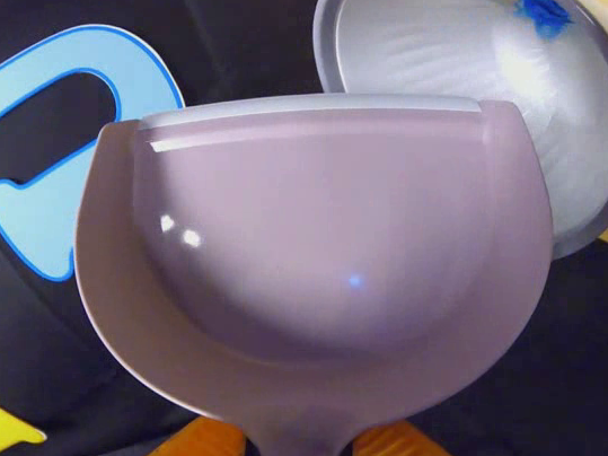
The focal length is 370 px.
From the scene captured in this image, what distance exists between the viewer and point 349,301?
12.4 cm

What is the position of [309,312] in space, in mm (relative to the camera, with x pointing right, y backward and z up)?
(2, -124, -34)

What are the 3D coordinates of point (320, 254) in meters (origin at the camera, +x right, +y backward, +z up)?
(0.006, -0.127, -0.011)

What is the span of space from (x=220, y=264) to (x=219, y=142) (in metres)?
0.051

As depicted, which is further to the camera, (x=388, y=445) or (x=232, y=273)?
(x=232, y=273)

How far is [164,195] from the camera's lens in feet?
0.425

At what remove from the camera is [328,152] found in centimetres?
12.7

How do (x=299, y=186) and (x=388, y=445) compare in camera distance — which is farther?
(x=299, y=186)

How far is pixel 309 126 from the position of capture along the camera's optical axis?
125mm

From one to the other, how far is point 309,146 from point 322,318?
0.070 m

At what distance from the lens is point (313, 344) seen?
0.401 ft

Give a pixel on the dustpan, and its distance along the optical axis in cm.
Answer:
(313, 253), 12.7 cm

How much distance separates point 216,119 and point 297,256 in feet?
0.213

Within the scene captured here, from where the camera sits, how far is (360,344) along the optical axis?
121 millimetres

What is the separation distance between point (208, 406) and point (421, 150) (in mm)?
123

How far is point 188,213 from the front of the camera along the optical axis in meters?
0.129

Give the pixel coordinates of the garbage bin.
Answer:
(589, 185)

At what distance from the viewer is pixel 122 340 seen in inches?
3.91
